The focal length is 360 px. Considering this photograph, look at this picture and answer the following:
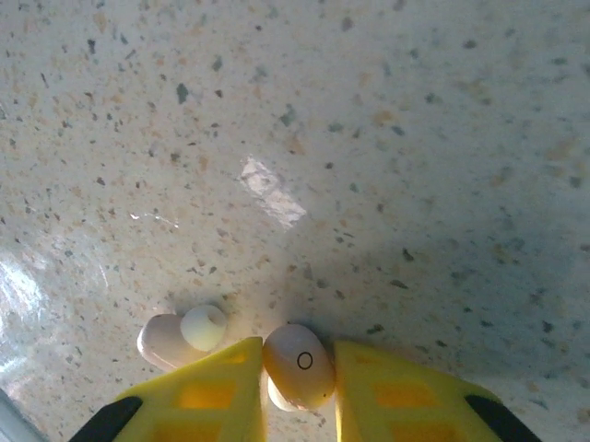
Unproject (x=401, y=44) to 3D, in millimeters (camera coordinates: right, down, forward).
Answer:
(19, -33, 65)

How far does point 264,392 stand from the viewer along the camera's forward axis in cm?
7.8

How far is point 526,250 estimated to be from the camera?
0.070 metres

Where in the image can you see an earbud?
[298,360]

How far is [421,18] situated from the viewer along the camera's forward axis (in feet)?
0.205

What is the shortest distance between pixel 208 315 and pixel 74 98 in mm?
70

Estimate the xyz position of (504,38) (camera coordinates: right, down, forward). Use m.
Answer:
(0.035, -0.031, 0.059)

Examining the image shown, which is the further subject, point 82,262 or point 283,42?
point 82,262

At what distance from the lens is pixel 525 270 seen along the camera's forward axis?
7.1 cm

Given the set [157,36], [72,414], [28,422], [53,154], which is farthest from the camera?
[28,422]

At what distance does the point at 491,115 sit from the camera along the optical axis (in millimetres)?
64

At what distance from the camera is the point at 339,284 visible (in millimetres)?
87

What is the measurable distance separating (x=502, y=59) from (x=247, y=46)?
4.8 cm

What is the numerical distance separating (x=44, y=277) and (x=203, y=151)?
3.56 inches

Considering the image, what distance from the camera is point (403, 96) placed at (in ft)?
0.223

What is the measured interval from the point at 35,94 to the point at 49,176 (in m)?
0.024

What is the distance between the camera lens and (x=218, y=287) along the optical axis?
0.102 m

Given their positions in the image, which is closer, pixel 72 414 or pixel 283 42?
pixel 283 42
